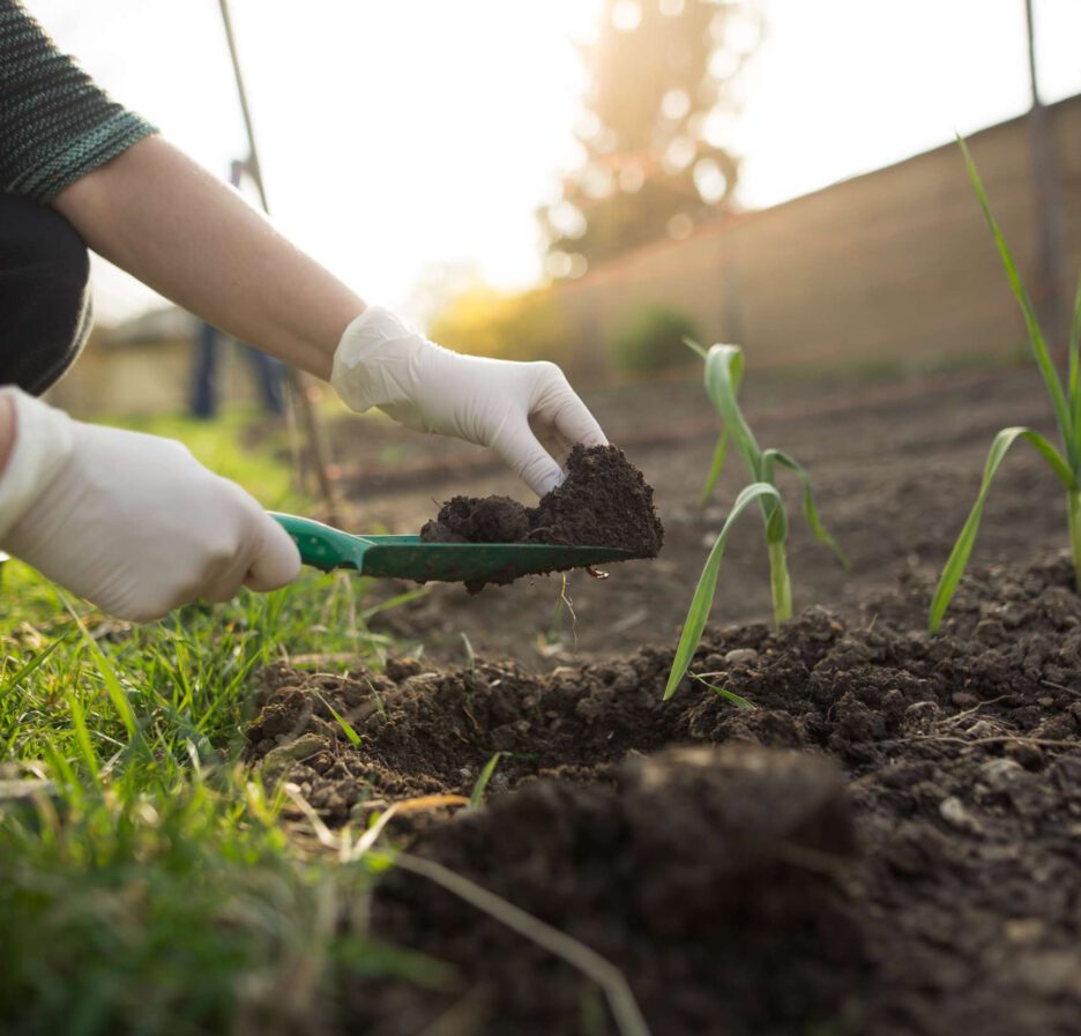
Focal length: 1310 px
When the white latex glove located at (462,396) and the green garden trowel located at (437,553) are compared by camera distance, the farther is the white latex glove.
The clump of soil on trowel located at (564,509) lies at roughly 29.6 inches from the camera.
